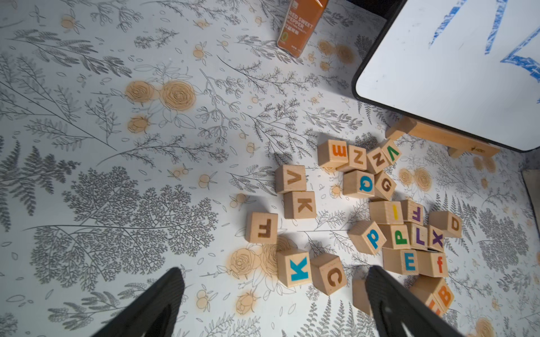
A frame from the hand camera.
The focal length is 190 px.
wrist view, how much up or down to line the jaws with the white flower-print table cover at (x=158, y=107)? I need it in inches. No need to be exact. Answer in a sentence. Answer: According to the wrist camera, the white flower-print table cover at (x=158, y=107) sits relative to the claw's center line at 2 inches up.
to reach the white flower-print table cover at (x=158, y=107) do the jaws go right? Answer: No
Test item: indicate whether the pale block at (x=289, y=174) is located left or right of the gripper. Answer in a sentence. Answer: To center on the pale block at (x=289, y=174), the arm must translate right.
